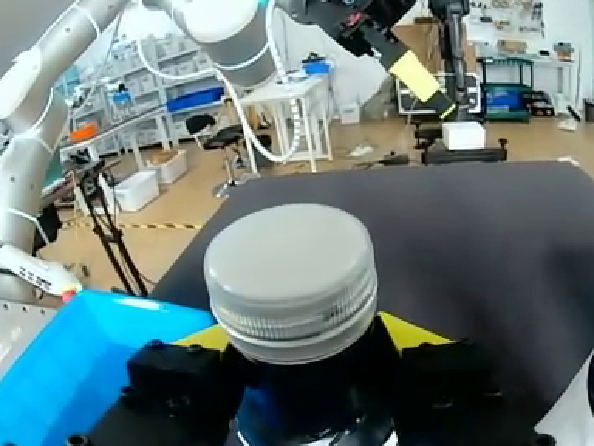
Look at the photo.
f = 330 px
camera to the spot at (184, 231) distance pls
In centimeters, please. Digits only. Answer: 213.7
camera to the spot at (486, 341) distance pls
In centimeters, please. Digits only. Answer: 23.8
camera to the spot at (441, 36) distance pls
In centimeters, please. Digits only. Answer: 195.5
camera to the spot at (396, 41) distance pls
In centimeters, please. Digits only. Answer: 23.6
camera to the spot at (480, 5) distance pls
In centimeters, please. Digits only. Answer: 299.6
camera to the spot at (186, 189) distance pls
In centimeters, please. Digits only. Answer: 278.6
